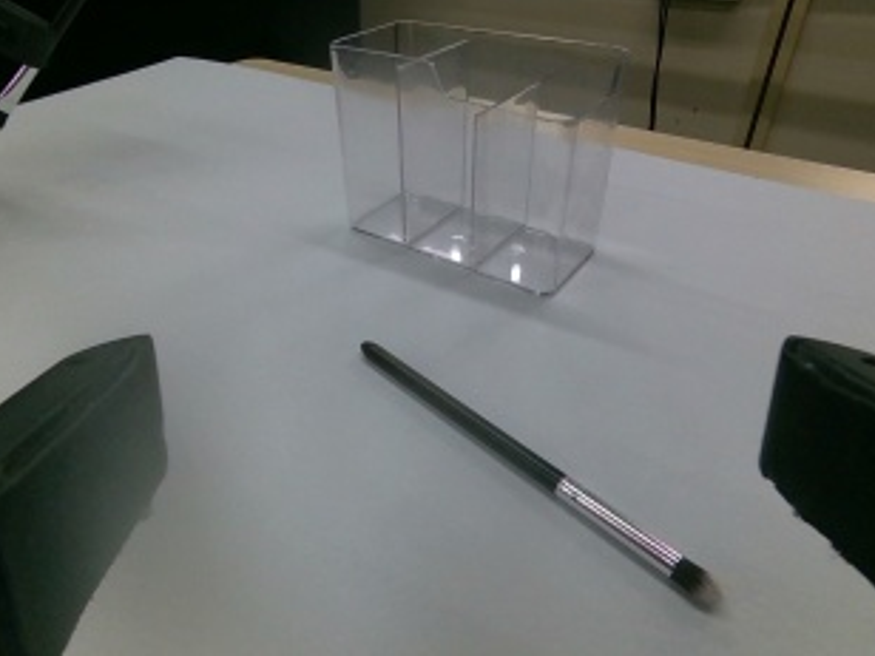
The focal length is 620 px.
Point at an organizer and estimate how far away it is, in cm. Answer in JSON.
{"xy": [478, 109], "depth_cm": 25.9}
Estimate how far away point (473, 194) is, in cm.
28.3
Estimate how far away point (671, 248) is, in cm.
32.2
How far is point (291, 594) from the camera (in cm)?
17.8
